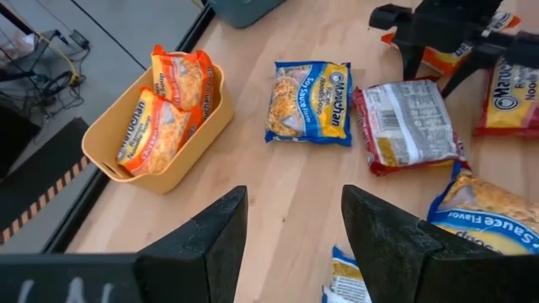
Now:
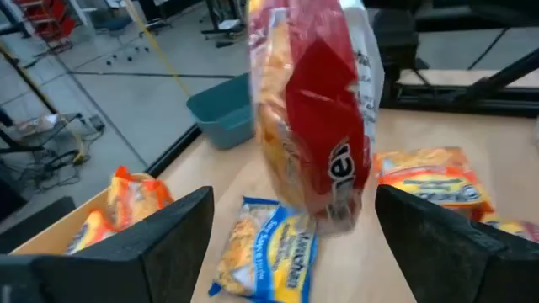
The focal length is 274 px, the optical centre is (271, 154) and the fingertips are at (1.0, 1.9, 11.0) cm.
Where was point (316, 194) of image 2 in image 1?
out of view
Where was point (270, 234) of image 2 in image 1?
[309, 88]
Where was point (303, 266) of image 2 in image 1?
[342, 109]
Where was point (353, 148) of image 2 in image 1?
out of view
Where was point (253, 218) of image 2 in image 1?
[290, 78]
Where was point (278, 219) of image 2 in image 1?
[314, 75]
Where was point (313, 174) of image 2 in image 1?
out of view
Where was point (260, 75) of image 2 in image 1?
out of view
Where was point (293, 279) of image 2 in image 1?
[335, 119]
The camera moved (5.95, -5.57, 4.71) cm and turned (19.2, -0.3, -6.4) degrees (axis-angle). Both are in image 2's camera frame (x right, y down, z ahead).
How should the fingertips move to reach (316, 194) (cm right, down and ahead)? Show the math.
Match in image 1: out of view, so can't triangulate
Estimated depth: about 10.1 cm
Right of the camera = (x - centre x) * depth / focal length = (316 - 271) * 10.1 / 274 = 1.7 cm
Down from the camera = (y - centre y) * depth / focal length = (194 - 154) * 10.1 / 274 = 1.5 cm
From the fingertips = (right, down, depth) - fingertips = (1.7, 1.5, 10.1) - (1.0, 1.9, 11.0) = (0.7, -0.4, -0.9) cm
Would closing now pinch that exact spot? yes
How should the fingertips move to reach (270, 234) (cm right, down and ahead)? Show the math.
Match in image 1: (309, 88)
Lens distortion: small
With the camera's turn undone = (309, 88) rotated by (-19.2, 0.3, 6.4) degrees = (312, 186)
Disparity in y = 186 - 234 = -48 px
Pixels from centre = 186 - 154 = 32 px
Depth = (focal length * move down - pixels from centre * move ahead) / disparity = (274 * (-5.57) - 32 * 4.71) / (-48) = (-1526.18 - 150.72) / (-48) = -1676.9 / (-48) = 34.9 cm
Right of the camera = (x - centre x) * depth / focal length = (270 - 271) * 34.9 / 274 = -0.1 cm
Down from the camera = (y - centre y) * depth / focal length = (234 - 154) * 34.9 / 274 = 10.2 cm
From the fingertips = (right, down, depth) - fingertips = (-0.1, 10.2, 34.9) - (1.0, 1.9, 11.0) = (-1.1, 8.3, 23.9) cm
Would closing now pinch that exact spot? no
